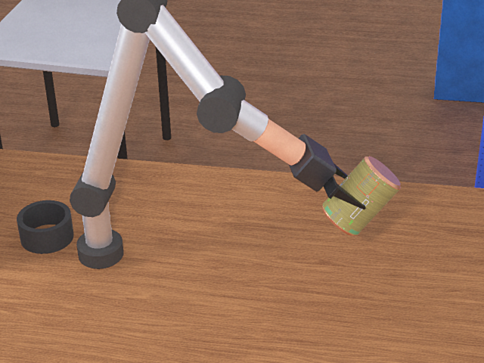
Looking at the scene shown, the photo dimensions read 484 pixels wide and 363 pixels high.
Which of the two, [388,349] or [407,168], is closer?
[388,349]

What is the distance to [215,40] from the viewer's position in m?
3.817

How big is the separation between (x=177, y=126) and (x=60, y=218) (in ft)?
4.884

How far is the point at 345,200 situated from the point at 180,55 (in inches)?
13.04

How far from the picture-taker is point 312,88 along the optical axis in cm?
350.9

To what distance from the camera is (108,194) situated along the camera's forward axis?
170.3 centimetres

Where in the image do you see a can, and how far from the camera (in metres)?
(367,190), 1.579 metres

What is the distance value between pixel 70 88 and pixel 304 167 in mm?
2145

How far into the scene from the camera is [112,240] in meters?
1.772

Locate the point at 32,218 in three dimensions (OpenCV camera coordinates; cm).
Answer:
(-37.7, 6.7, 185.0)

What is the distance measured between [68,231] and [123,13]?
48.7 centimetres

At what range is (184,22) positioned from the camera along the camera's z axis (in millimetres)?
3947

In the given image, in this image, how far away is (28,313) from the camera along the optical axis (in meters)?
1.676

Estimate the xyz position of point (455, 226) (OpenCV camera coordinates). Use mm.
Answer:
(382, 80, 1842)

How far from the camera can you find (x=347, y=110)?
133.24 inches

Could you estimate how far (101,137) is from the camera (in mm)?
1622

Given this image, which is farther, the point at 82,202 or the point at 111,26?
the point at 111,26

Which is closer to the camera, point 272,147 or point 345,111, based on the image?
point 272,147
